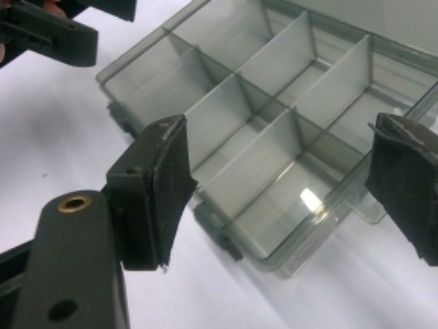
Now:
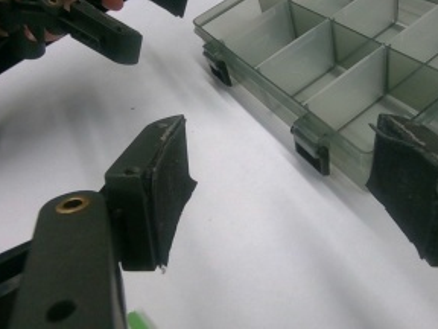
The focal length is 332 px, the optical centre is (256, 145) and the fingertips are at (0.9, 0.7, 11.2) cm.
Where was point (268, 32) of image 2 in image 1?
[175, 86]
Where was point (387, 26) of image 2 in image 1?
[308, 63]
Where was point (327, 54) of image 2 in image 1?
[242, 105]
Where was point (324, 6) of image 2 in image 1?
[240, 46]
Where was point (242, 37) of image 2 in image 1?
[147, 95]
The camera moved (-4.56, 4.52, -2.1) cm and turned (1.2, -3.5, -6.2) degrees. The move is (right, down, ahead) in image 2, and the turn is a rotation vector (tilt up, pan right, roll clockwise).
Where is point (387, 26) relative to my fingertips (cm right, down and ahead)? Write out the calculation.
Match in image 1: (308, 63)
Lens distortion: small
Corrected for the turn = (308, 63) rotated by (-1.2, 3.5, 6.2) degrees = (337, 77)
Disparity in y = 77 - 26 = 51 px
Pixels from centre = 77 - 145 = -68 px
Depth = (focal length * move down - pixels from centre * move ahead) / disparity = (332 * 4.52 - (-68) * (-2.1)) / 51 = (1500.64 - 142.8) / 51 = 1357.84 / 51 = 26.6 cm
Right of the camera = (x - centre x) * depth / focal length = (387 - 256) * 26.6 / 332 = 10.5 cm
Down from the camera = (y - centre y) * depth / focal length = (26 - 145) * 26.6 / 332 = -9.5 cm
Offset = (right, down, depth) - fingertips = (10.5, -9.5, 26.6) - (0.9, 0.7, 11.2) = (9.6, -10.2, 15.4) cm
Between the fingers? no
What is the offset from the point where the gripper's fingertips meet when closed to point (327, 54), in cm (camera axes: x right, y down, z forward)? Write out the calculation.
Match in image 1: (242, 105)
Lens distortion: small
Corrected for the turn = (242, 105) rotated by (-1.2, 3.5, 6.2) degrees = (266, 112)
Disparity in x = 266 - 327 = -61 px
Pixels from centre = 266 - 256 = 10 px
Depth = (focal length * move right - pixels from centre * move ahead) / disparity = (332 * (-4.56) - 10 * (-2.1)) / (-61) = (-1513.92 - (-21)) / (-61) = -1492.92 / (-61) = 24.5 cm
Right of the camera = (x - centre x) * depth / focal length = (327 - 256) * 24.5 / 332 = 5.2 cm
Down from the camera = (y - centre y) * depth / focal length = (54 - 145) * 24.5 / 332 = -6.7 cm
Offset = (right, down, depth) - fingertips = (5.2, -6.7, 24.5) - (0.9, 0.7, 11.2) = (4.3, -7.4, 13.3) cm
Between the fingers? no
